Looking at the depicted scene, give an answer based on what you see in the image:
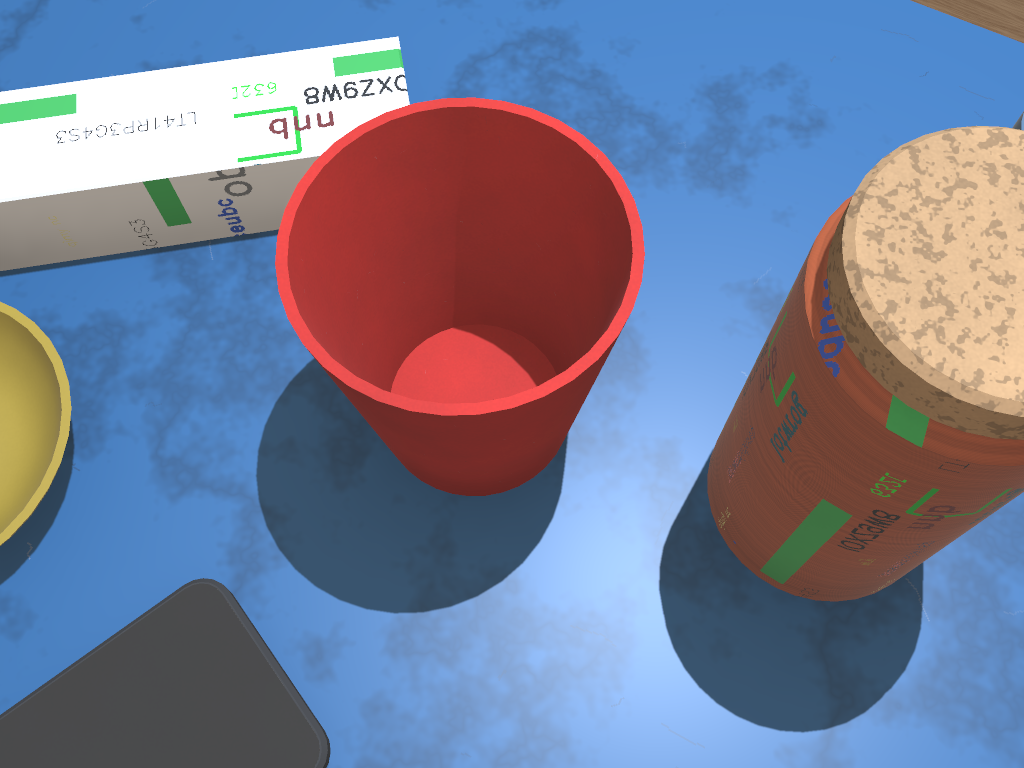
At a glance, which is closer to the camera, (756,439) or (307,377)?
(756,439)

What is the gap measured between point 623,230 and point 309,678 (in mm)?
166

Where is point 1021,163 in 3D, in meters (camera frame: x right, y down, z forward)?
(0.103, -0.045, 0.208)

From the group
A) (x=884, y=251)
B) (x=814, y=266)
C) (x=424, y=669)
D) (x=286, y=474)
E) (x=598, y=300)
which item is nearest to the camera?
(x=884, y=251)

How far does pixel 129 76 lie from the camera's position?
358mm

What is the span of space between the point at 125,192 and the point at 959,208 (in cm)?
26.1

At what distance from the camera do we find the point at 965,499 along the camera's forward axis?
8.78 inches

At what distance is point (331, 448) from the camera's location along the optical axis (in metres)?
0.345

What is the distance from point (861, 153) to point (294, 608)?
10.44 inches

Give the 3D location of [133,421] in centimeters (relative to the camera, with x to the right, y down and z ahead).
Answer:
(-12.8, 1.3, 35.0)

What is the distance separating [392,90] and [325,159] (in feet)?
0.321

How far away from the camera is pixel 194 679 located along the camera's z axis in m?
0.307

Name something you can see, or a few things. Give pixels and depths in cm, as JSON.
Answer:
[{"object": "cup", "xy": [462, 282], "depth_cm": 33.9}]

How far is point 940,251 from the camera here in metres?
0.200

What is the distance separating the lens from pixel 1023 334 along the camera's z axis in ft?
0.632

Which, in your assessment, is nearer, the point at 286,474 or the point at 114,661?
the point at 114,661

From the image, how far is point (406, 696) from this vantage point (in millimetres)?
313

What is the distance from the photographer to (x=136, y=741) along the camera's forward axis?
30.0 cm
